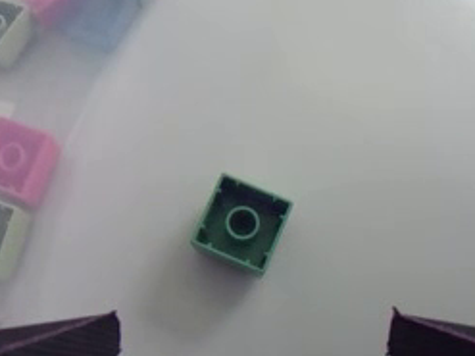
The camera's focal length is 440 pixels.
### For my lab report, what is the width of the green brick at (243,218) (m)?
0.032 m

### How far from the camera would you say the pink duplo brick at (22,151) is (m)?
0.174 m

